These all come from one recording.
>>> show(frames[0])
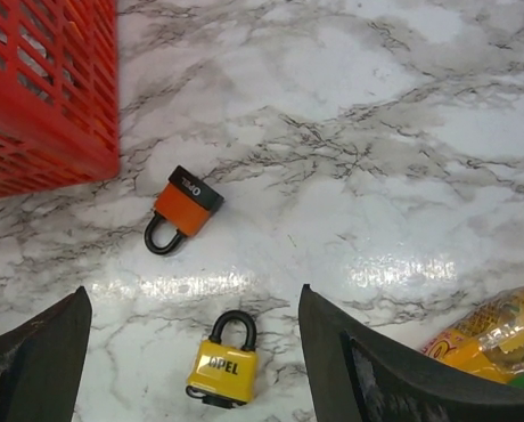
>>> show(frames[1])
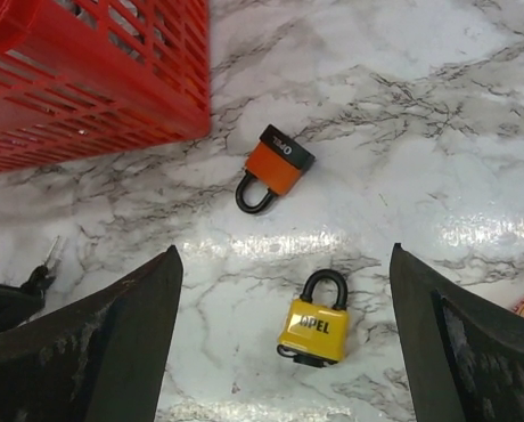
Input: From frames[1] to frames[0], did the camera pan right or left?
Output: right
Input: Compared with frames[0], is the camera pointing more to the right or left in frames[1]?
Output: left
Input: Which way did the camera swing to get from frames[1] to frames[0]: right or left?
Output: right
